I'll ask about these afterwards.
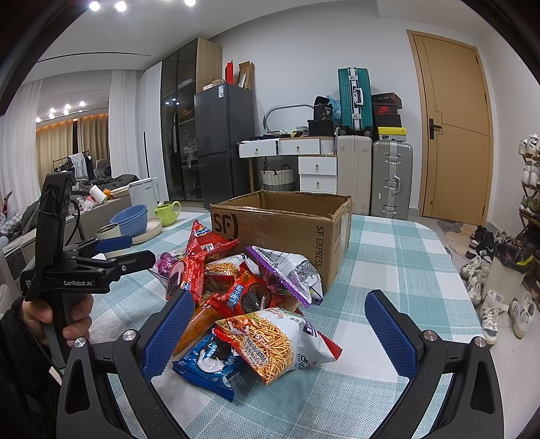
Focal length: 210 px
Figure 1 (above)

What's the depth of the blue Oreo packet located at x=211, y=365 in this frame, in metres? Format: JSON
{"result_m": 0.16}

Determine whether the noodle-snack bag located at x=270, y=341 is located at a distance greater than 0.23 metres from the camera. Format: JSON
{"result": false}

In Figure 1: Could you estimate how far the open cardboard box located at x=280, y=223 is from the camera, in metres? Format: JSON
{"result_m": 0.30}

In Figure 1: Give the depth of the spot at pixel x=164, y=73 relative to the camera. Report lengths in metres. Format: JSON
{"result_m": 2.59}

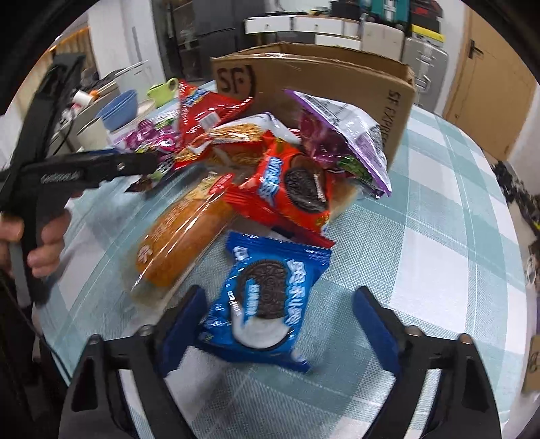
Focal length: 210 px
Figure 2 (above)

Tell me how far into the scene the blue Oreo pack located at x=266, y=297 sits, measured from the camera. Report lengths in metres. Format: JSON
{"result_m": 0.10}

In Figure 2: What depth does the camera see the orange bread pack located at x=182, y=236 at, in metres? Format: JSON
{"result_m": 0.12}

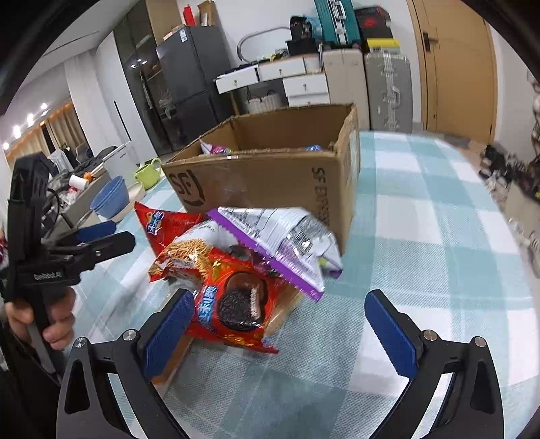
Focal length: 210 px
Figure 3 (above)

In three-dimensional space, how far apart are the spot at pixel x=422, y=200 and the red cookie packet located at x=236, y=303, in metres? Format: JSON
{"result_m": 0.28}

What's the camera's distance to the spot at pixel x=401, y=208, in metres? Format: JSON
{"result_m": 0.24}

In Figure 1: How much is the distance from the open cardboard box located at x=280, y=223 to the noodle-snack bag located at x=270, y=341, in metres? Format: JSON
{"result_m": 0.18}

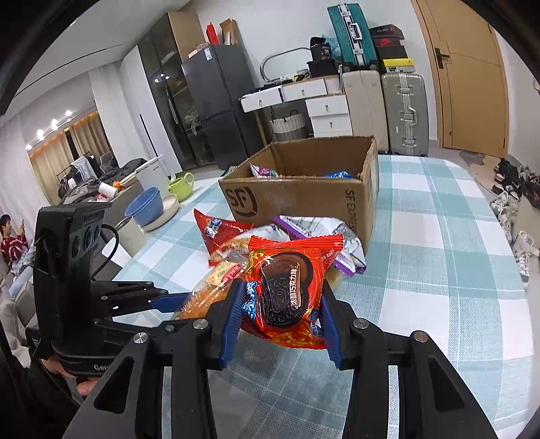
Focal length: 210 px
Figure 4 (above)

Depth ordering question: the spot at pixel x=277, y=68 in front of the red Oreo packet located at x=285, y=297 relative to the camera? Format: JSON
{"result": false}

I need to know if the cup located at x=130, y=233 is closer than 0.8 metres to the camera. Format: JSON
{"result": true}

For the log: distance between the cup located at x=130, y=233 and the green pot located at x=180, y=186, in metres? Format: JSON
{"result_m": 0.43}

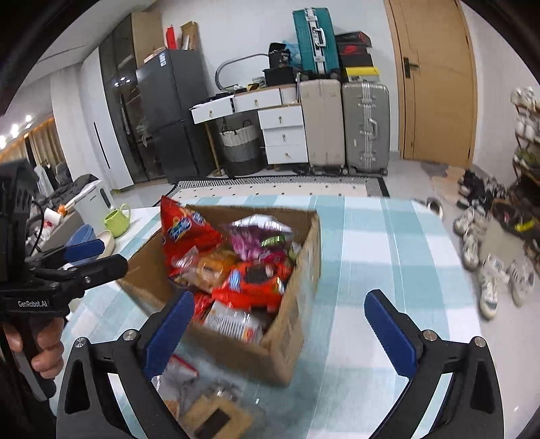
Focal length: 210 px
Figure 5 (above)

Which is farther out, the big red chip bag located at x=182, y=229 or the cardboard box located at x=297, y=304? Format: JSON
{"result": "big red chip bag"}

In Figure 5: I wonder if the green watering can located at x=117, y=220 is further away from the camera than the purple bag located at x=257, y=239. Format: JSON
{"result": true}

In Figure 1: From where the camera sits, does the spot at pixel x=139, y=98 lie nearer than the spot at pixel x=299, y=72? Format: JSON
{"result": false}

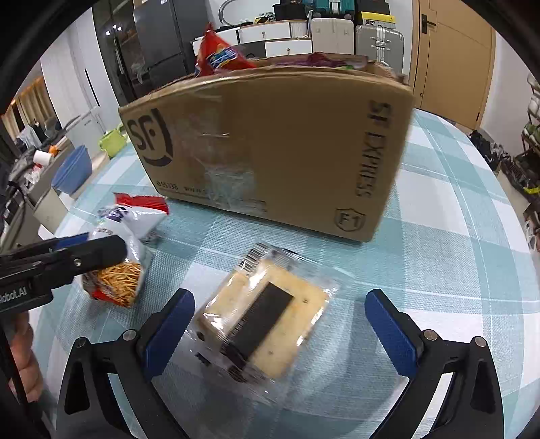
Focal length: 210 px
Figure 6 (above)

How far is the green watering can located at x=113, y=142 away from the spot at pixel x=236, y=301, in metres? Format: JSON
{"result_m": 0.90}

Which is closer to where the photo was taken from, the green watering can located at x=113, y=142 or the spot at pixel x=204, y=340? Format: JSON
{"result": "spot at pixel x=204, y=340"}

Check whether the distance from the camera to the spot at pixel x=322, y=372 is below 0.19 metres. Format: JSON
{"result": true}

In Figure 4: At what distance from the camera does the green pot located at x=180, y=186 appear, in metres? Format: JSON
{"result_m": 0.93}

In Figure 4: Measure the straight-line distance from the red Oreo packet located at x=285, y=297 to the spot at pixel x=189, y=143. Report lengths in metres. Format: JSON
{"result_m": 3.77}

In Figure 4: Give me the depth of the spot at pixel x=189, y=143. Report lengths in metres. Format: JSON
{"result_m": 3.12}

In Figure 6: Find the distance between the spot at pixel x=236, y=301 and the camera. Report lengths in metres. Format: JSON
{"result_m": 0.11}

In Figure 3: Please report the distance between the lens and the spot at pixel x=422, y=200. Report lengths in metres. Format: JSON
{"result_m": 0.24}

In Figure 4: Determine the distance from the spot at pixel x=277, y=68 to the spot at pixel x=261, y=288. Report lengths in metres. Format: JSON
{"result_m": 2.93}

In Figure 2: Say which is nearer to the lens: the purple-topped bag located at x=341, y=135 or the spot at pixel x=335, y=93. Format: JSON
{"result": "purple-topped bag located at x=341, y=135"}

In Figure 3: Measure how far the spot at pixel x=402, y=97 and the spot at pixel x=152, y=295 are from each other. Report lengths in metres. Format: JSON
{"result_m": 2.17}

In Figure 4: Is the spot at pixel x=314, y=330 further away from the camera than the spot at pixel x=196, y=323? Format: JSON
{"result": true}

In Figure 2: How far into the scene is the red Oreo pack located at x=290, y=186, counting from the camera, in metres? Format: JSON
{"result_m": 0.11}

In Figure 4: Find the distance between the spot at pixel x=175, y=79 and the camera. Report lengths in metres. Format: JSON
{"result_m": 2.32}

